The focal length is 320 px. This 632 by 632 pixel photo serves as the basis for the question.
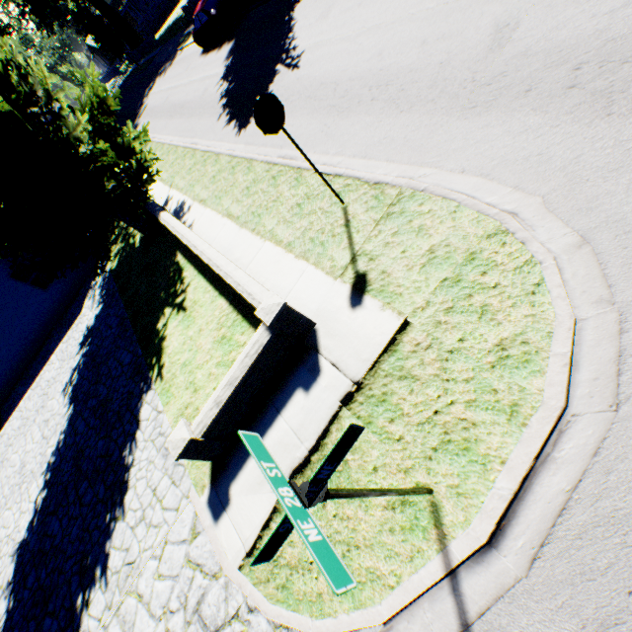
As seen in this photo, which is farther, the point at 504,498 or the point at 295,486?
the point at 504,498

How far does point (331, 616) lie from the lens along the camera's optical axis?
3.50 m

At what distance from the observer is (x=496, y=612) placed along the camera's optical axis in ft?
9.29

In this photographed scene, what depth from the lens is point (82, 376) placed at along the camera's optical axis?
11.0m

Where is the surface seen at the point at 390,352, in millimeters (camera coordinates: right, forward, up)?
(1024, 4340, -495)

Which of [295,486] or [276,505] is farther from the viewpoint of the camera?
[276,505]

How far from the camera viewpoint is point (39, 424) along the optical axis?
11664 millimetres

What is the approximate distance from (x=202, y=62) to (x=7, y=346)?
64.3 ft

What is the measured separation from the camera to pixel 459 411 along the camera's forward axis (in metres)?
3.55

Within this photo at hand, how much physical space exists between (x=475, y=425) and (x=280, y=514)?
9.38 ft

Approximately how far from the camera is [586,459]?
287 cm

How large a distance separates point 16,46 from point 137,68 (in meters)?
47.4

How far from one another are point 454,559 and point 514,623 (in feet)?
1.92

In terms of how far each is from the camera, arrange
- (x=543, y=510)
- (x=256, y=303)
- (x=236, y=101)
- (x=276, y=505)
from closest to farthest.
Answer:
(x=543, y=510)
(x=276, y=505)
(x=256, y=303)
(x=236, y=101)

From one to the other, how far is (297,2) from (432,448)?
1770 centimetres

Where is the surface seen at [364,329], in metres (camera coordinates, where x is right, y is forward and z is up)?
(0.73, 4.73, -0.20)

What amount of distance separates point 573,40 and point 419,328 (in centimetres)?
490

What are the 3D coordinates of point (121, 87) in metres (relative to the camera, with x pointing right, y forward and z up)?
(-29.71, 48.38, 35.00)

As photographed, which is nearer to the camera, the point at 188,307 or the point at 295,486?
the point at 295,486

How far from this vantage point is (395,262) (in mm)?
4883

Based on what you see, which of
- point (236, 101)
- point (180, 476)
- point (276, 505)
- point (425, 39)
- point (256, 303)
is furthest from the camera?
point (236, 101)

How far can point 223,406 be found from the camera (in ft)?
16.3

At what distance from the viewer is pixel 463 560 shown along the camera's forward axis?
305cm
